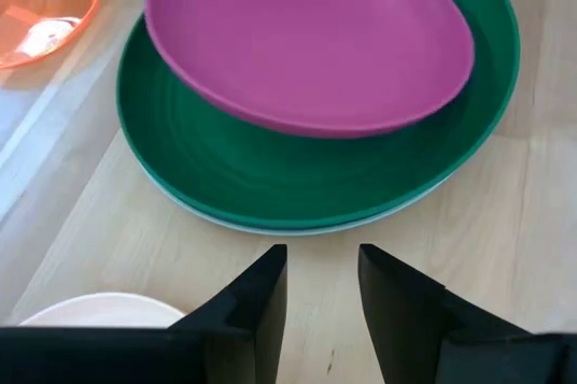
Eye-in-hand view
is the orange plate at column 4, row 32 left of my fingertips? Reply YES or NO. YES
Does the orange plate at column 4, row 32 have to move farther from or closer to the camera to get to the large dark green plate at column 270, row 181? closer
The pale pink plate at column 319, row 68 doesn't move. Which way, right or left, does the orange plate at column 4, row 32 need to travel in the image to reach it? right
